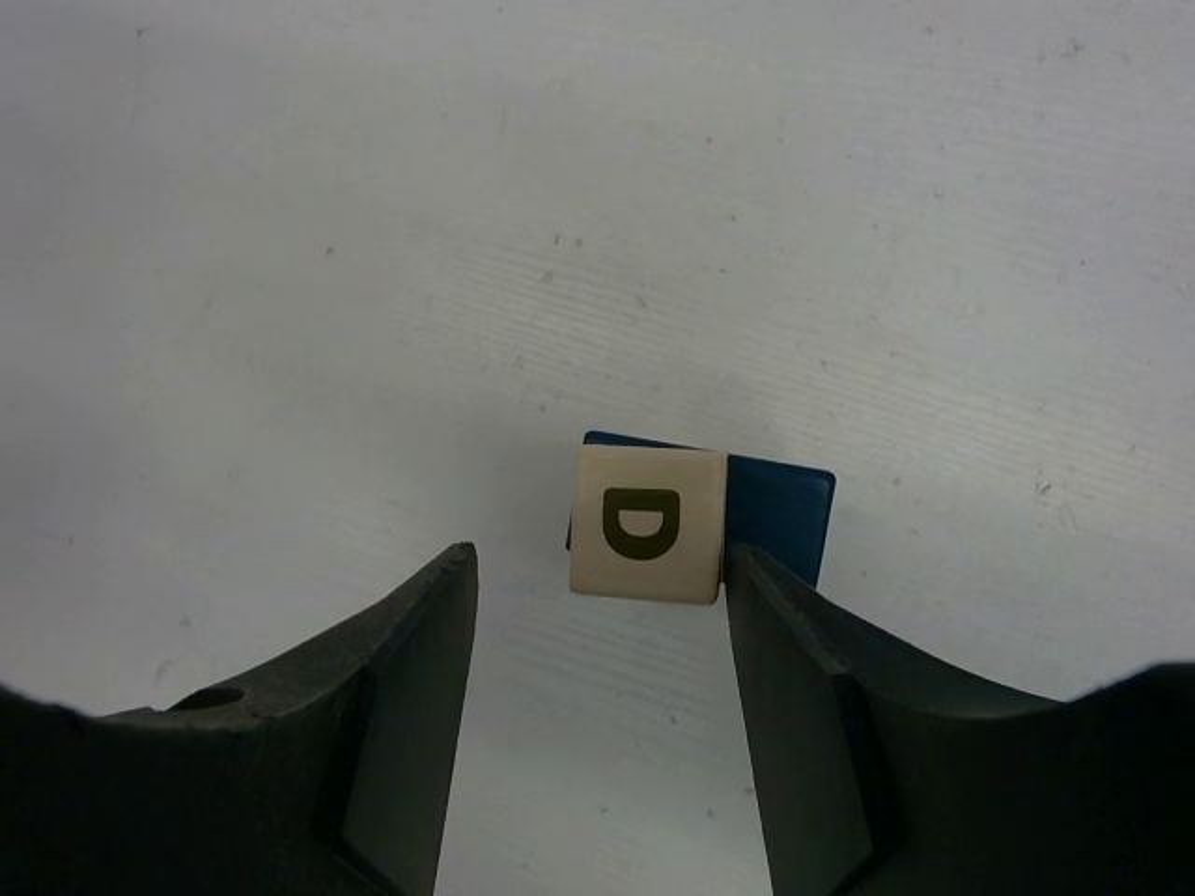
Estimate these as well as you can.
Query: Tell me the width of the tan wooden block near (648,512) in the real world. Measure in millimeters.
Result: About 28 mm.
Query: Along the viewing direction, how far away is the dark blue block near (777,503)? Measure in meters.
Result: About 0.165 m.
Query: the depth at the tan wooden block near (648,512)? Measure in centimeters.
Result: About 14.1 cm.
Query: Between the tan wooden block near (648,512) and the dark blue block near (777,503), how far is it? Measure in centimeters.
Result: About 3.8 cm.
